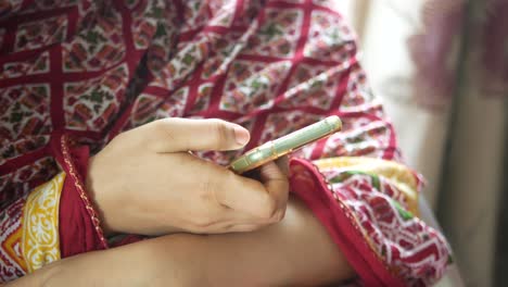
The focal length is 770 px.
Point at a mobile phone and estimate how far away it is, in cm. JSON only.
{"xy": [286, 145], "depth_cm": 50.1}
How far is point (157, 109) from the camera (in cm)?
61.8
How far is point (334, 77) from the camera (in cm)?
67.2
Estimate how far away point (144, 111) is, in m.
0.61
